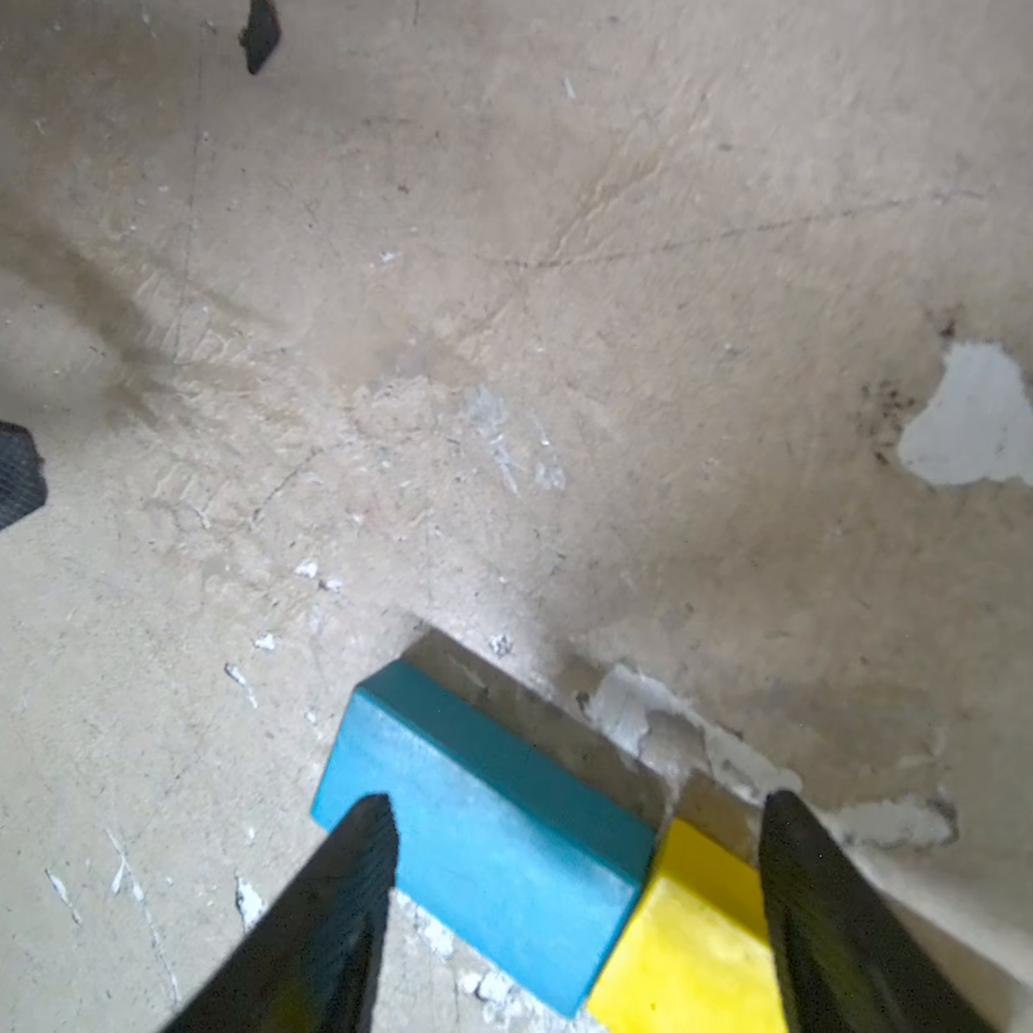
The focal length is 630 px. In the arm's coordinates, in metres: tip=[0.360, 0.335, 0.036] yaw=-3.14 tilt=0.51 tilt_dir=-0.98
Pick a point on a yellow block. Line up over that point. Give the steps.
Yellow block: at (698, 942)
Spot straight below the gripper: (611, 756)
Offset right in the picture ~ 0.018 m
Offset up in the picture ~ -0.019 m
Picture right, in the arm's axes = (cos(yaw), sin(yaw)) = (cos(-3.14), sin(-3.14)) = (-1.000, -0.002)
Picture up, in the arm's axes = (-sin(yaw), cos(yaw)) = (0.002, -1.000)
Move = offset right * picture right + offset up * picture up = 0.018 * (-1.000, -0.002) + (-0.019) * (0.002, -1.000) = (-0.018, 0.019) m
New position = tip + move = (0.360, 0.335) + (-0.018, 0.019) = (0.342, 0.354) m
Length of the move = sqrt((-0.018)**2 + 0.019**2) = 0.026 m
Lined up already (within 0.02 m)? 0.026 >= 0.02, so no
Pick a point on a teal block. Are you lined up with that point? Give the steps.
Teal block: at (502, 844)
Spot straight below the gripper: (611, 756)
Offset right in the picture ~ -0.016 m
Offset up in the picture ~ -0.010 m
Picture right, in the arm's axes = (cos(yaw), sin(yaw)) = (cos(-3.14), sin(-3.14)) = (-1.000, -0.002)
Picture up, in the arm's axes = (-sin(yaw), cos(yaw)) = (0.002, -1.000)
Move = offset right * picture right + offset up * picture up = -0.016 * (-1.000, -0.002) + (-0.010) * (0.002, -1.000) = (0.016, 0.010) m
New position = tip + move = (0.360, 0.335) + (0.016, 0.010) = (0.376, 0.345) m
Length of the move = sqrt(0.016**2 + 0.010**2) = 0.019 m
Lined up (within 0.02 m)? 0.019 < 0.02, so yes
